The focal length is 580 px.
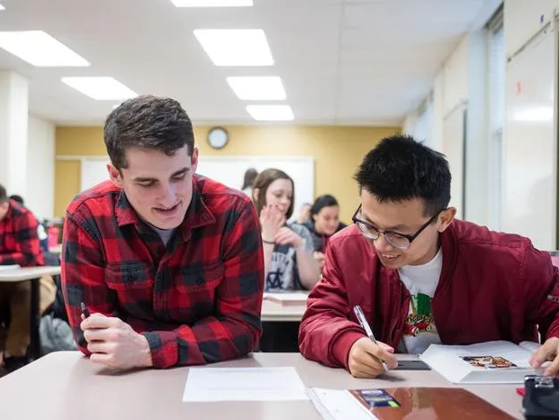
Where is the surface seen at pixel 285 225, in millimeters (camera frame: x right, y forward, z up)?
(34, 3091, -84)

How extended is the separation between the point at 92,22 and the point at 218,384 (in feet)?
13.5

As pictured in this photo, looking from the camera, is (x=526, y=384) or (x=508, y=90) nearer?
(x=526, y=384)

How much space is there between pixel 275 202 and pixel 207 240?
164 cm

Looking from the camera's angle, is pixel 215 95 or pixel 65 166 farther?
pixel 65 166

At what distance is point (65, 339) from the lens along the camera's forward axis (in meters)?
3.76

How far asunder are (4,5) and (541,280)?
4.27m

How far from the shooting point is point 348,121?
29.9 feet

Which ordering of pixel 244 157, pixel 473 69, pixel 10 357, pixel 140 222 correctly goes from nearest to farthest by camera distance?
pixel 140 222 < pixel 10 357 < pixel 473 69 < pixel 244 157

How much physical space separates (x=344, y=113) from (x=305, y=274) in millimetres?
5820

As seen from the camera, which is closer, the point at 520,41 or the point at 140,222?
the point at 140,222

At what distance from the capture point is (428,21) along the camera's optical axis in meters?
4.63

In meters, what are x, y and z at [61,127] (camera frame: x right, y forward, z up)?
(-3.68, 9.66, 1.39)

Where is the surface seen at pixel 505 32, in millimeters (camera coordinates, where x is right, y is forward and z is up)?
(1546, 3969, 1211)

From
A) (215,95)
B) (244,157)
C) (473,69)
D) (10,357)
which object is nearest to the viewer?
(10,357)

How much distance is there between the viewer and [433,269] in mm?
1511

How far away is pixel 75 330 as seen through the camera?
142cm

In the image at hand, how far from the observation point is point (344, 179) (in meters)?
9.44

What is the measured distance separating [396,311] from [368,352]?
0.29 m

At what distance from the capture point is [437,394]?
108cm

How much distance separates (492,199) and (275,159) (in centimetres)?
488

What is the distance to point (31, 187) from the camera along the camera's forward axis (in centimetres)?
889

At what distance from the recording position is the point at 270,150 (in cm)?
945
